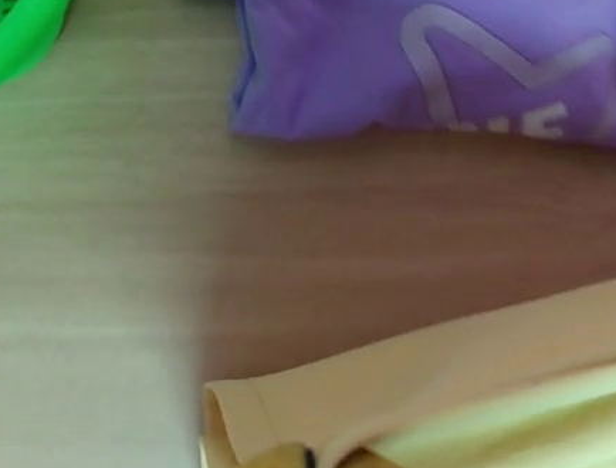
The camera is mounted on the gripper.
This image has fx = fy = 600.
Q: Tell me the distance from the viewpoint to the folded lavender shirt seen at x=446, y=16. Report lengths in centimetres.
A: 24.1 cm
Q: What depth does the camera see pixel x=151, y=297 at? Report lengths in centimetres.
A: 25.9 cm
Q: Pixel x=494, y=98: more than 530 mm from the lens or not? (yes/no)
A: No
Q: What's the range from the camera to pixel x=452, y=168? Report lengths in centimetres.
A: 27.7 cm
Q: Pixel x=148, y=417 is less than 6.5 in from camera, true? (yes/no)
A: No
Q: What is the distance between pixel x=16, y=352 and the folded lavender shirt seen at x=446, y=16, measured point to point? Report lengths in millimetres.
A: 248 mm
